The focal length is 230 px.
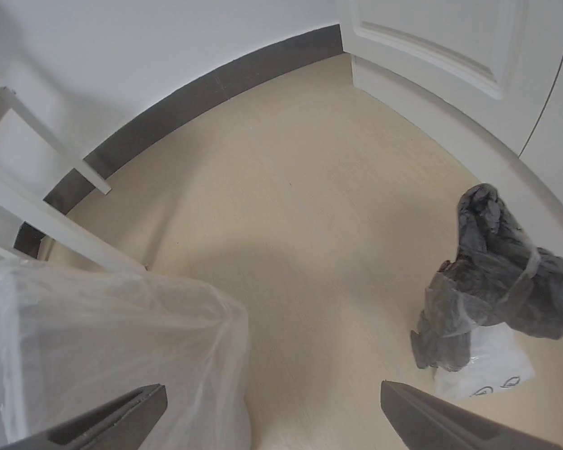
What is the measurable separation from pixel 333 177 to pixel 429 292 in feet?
0.792

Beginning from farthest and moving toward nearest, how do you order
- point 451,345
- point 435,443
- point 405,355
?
point 405,355 > point 451,345 > point 435,443

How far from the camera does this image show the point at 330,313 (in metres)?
0.258

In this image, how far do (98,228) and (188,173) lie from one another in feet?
0.909

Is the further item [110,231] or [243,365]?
[110,231]

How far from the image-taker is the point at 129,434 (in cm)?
4.6

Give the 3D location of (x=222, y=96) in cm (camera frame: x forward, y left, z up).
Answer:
(62.5, 16.1, 36.7)

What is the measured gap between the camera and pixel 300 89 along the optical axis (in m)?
0.568

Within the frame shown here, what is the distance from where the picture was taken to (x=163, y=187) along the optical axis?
0.484 metres

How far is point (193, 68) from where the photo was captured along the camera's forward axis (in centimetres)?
54.2

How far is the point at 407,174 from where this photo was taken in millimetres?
342

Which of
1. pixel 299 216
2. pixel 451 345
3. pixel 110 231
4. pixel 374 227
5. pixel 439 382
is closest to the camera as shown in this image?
pixel 451 345

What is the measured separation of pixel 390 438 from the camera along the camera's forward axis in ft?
0.532

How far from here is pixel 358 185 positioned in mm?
350

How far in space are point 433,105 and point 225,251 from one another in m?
0.401

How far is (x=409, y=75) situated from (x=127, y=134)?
0.667 m

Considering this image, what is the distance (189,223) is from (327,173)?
0.249m

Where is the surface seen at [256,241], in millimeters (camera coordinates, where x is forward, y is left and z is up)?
(340, 36, -23)

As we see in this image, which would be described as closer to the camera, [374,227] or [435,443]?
[435,443]

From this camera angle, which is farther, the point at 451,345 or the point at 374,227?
the point at 374,227

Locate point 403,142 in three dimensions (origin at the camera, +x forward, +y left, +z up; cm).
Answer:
(38.2, -21.0, 14.8)

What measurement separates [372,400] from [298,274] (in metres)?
0.173

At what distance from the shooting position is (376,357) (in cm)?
21.7
